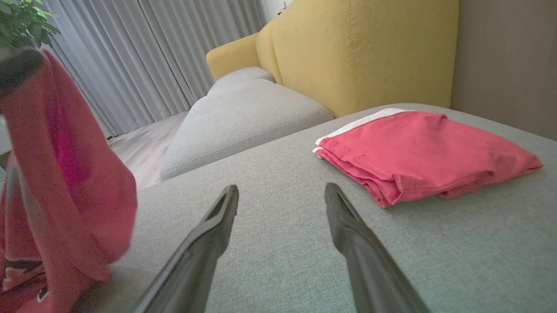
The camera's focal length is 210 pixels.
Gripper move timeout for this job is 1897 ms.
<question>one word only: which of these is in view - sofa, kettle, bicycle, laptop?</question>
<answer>Sofa</answer>
<question>For my depth test, please say which of the spot at pixel <279, 117> and the point @ <417, 147> is the farther object.</question>
<answer>The spot at pixel <279, 117>.</answer>
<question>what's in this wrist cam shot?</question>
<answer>A gripper's two dark fingers over a grey sofa seat, with a folded red cloth on the right, more red fabric hanging at the left, and a yellow backrest and grey curtains behind.</answer>
<question>Which is nearer in depth, the spot at pixel <247, 46> or the spot at pixel <211, 41>?</question>
<answer>The spot at pixel <247, 46>.</answer>
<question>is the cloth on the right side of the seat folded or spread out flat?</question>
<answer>It's folded.</answer>
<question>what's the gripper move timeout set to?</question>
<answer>It's set to 1897 ms.</answer>
